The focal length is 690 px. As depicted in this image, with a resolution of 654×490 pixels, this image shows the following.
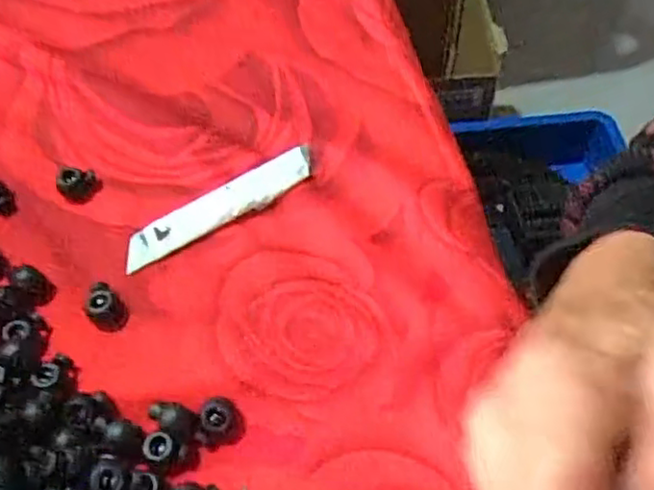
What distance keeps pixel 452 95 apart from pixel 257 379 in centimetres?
52.0

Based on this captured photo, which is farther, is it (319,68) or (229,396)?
(319,68)

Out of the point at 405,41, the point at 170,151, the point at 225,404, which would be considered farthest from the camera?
the point at 405,41

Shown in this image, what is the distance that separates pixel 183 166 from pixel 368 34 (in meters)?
0.139

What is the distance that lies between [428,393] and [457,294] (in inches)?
1.86

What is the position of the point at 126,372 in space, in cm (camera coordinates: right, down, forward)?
(-8.6, 5.5, 29.0)

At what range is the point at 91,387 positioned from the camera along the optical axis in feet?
0.939

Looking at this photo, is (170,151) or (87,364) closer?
(87,364)

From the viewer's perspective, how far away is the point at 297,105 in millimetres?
370

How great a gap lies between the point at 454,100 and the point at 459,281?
18.43 inches

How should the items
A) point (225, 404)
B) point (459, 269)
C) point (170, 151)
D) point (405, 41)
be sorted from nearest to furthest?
point (225, 404)
point (459, 269)
point (170, 151)
point (405, 41)

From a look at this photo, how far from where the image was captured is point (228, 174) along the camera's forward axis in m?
0.344

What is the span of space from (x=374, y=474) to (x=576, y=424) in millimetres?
122

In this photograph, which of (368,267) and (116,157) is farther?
(116,157)

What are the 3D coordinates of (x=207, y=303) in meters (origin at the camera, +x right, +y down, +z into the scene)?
(-0.054, 0.026, 0.309)

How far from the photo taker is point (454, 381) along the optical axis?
0.944 feet

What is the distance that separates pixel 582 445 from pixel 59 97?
1.053ft

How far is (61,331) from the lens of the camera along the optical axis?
300 millimetres

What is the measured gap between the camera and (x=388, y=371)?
0.950 ft

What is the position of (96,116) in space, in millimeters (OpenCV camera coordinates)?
(-125, -70, 366)

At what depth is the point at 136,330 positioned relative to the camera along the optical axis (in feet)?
0.988

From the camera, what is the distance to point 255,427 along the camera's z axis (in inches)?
11.10

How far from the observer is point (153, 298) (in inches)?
12.18
